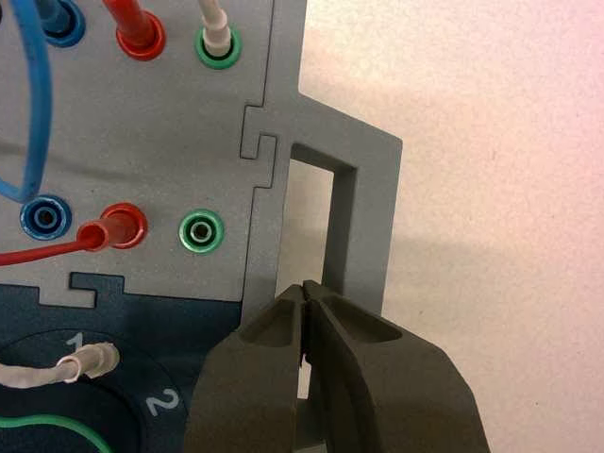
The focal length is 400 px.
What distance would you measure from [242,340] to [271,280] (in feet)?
0.118

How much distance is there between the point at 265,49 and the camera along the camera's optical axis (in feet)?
0.392

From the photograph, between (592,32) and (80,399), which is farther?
(592,32)

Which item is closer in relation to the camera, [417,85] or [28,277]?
[28,277]

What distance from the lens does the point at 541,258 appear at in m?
0.229

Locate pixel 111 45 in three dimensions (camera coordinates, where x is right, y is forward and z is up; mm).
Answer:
(-55, 112, 52)

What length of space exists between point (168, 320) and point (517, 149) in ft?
0.648

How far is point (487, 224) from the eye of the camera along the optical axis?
0.728ft

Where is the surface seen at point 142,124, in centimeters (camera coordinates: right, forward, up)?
(-4.7, 11.5, 3.0)

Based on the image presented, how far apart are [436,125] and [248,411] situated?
183mm

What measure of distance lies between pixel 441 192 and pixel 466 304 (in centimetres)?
6.4

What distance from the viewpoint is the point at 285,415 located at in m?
0.069

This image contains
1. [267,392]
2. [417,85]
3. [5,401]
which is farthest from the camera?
[417,85]

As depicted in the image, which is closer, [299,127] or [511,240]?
[299,127]

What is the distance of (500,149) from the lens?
218 mm

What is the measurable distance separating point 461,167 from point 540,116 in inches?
2.02

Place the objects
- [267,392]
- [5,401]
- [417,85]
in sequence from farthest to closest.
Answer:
1. [417,85]
2. [5,401]
3. [267,392]

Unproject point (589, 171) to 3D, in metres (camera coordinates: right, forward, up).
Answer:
(0.157, 0.227, 0.030)

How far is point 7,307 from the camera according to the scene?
0.362 feet

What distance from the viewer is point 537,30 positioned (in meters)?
0.213

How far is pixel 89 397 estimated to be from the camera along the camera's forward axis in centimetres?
11.3

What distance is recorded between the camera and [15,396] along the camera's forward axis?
4.22 inches

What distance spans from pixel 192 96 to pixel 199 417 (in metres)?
0.088
